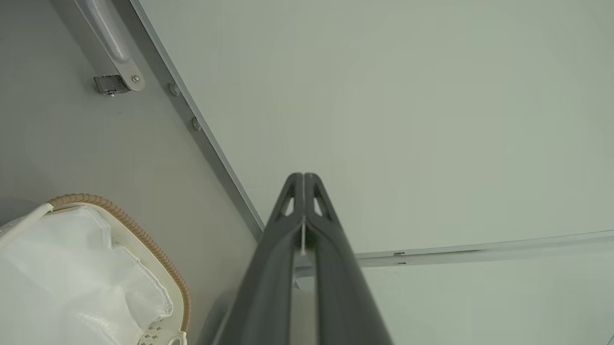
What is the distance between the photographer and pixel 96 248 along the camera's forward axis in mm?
373

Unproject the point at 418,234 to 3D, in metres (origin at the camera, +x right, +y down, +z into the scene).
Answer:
(0.332, 0.184, 0.811)

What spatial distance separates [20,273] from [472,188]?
0.859 m

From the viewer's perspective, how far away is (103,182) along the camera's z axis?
0.487m

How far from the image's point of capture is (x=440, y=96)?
552 mm

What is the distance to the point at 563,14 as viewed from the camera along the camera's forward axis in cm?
42.4

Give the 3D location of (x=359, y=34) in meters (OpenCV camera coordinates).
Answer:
(0.103, -0.266, 0.511)

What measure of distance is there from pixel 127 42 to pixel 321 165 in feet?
1.792

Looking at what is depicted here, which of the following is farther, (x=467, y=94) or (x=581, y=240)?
(x=581, y=240)

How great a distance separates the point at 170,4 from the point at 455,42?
1.842 ft

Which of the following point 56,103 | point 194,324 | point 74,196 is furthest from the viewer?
point 194,324

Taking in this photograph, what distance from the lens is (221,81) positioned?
606mm

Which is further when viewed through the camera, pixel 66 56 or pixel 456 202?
pixel 456 202

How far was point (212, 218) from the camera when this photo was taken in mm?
767

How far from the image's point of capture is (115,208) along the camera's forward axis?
358mm

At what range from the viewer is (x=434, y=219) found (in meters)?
0.766

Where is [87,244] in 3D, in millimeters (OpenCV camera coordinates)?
(-315, 104, 366)

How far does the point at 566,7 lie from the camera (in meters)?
0.417

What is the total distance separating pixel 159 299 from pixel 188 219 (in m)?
0.265

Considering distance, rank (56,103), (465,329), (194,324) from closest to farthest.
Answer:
(56,103) → (194,324) → (465,329)

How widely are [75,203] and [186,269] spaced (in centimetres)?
38.6

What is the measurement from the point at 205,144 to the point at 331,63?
1.486 feet

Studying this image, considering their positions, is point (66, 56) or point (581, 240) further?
point (581, 240)
